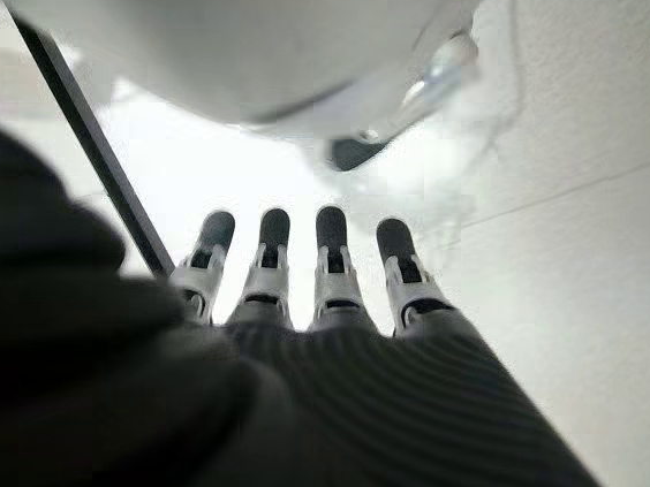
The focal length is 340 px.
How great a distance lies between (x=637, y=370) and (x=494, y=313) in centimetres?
24.3

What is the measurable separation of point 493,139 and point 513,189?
0.285 ft

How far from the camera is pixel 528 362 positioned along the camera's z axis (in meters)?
0.675

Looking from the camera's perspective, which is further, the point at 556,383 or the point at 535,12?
the point at 556,383

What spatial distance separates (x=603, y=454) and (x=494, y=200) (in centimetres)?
53.1

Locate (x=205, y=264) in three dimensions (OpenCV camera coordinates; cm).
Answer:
(-4.3, 0.7, 11.9)

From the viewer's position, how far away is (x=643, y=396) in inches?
25.47

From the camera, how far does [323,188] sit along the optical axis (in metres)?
0.612

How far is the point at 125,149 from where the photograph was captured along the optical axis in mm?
596

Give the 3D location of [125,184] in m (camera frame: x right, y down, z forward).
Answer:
(-0.351, -0.103, 0.564)

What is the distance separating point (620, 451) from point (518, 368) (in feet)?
0.796

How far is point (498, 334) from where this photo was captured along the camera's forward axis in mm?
667

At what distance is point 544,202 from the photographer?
586 millimetres

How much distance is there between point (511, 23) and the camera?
498mm

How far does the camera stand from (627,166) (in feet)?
1.775

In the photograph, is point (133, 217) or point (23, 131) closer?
point (23, 131)

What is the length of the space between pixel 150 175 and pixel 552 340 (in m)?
0.794

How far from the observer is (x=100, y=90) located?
573 mm

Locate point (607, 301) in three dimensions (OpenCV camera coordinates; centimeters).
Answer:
(45.9, 9.4, 61.8)

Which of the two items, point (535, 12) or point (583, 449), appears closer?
point (535, 12)

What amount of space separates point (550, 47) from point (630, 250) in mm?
334
